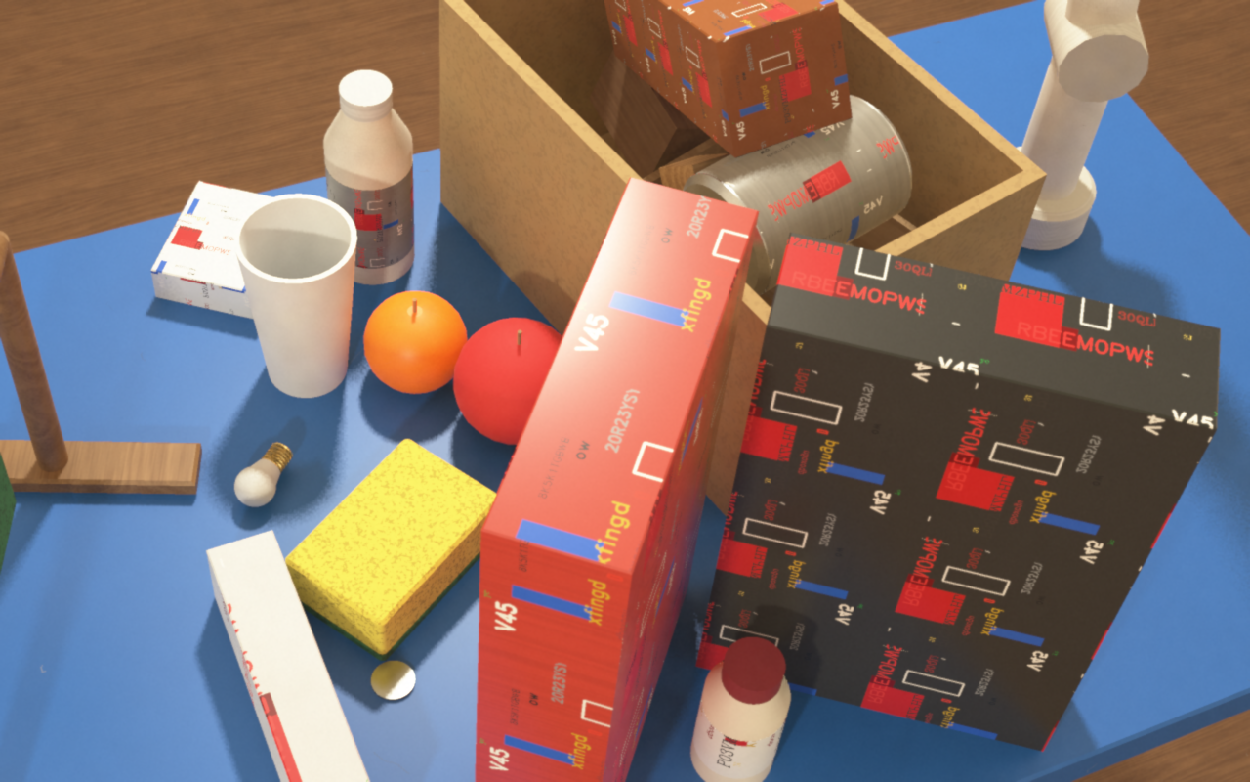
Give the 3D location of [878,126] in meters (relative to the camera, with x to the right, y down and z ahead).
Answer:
(0.137, -0.143, 0.988)

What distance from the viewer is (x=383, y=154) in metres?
1.064

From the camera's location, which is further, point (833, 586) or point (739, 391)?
point (739, 391)

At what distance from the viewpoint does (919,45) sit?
1.324 m

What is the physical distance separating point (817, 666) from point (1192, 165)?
1.606 m

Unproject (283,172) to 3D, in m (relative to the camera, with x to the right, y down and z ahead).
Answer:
(-0.418, -0.267, 2.239)

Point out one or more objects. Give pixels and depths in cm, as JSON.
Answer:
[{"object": "cup", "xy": [300, 307], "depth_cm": 100.8}, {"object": "bottle", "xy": [372, 176], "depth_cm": 106.9}]

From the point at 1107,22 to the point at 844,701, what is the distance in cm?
42.4

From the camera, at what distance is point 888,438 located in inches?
31.71

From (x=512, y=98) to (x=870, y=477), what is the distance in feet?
1.125

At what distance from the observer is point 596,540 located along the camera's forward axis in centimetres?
67.3

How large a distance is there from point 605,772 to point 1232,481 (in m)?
0.489

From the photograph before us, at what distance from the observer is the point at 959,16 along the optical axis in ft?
8.276

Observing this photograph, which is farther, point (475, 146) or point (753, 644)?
point (475, 146)

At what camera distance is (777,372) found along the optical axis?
78.9 cm

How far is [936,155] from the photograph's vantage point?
106.1 centimetres

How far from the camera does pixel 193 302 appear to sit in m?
1.118

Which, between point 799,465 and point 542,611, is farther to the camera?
point 799,465
